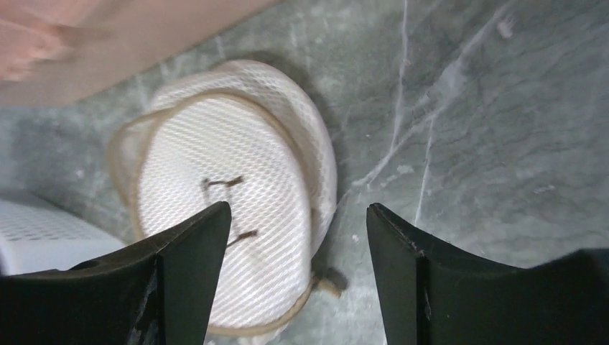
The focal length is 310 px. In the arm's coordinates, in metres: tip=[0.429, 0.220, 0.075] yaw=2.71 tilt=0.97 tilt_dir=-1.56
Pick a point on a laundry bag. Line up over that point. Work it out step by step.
Laundry bag: pixel (227, 141)
Where the gripper would land: (350, 197)
Offset right in the picture ≈ -0.074 m
Offset up in the picture ≈ 0.037 m
Picture right, in the arm's axes = (cos(yaw), sin(yaw)) = (cos(2.71), sin(2.71)) = (-0.908, 0.418)
Picture up, in the arm's axes = (-sin(yaw), cos(yaw)) = (-0.418, -0.908)
Move = offset right × picture right + offset up × picture up = -0.074 × (-0.908, 0.418) + 0.037 × (-0.418, -0.908) = (0.052, -0.065) m
Target = tip + move = (0.429, 0.220) + (0.052, -0.065) = (0.481, 0.155) m
Distance to move = √(0.052² + (-0.065)²) = 0.083 m
Lined up already (within 0.02 m)? 0.083 ≥ 0.02, so no
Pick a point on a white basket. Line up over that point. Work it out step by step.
White basket: pixel (49, 241)
Where the gripper would land: (350, 197)
Offset right in the picture ≈ -0.243 m
Offset up in the picture ≈ -0.043 m
Picture right, in the arm's axes = (cos(yaw), sin(yaw)) = (cos(2.71), sin(2.71)) = (-0.908, 0.418)
Picture up, in the arm's axes = (-sin(yaw), cos(yaw)) = (-0.418, -0.908)
Move = offset right × picture right + offset up × picture up = -0.243 × (-0.908, 0.418) + (-0.043) × (-0.418, -0.908) = (0.239, -0.063) m
Target = tip + move = (0.429, 0.220) + (0.239, -0.063) = (0.668, 0.157) m
Distance to move = √(0.239² + (-0.063)²) = 0.247 m
Lined up already (within 0.02 m)? 0.247 ≥ 0.02, so no
